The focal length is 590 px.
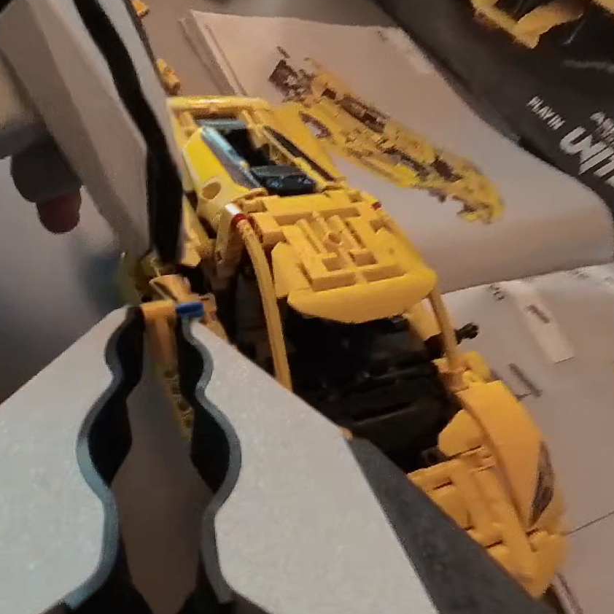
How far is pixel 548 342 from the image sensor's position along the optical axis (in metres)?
0.341

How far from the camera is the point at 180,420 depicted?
8.43 inches

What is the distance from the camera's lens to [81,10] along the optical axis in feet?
0.587

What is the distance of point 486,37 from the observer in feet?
1.692

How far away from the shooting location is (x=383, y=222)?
0.256m

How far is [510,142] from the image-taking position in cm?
47.8

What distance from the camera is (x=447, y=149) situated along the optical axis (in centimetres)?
44.0

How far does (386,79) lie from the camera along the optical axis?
0.481 meters
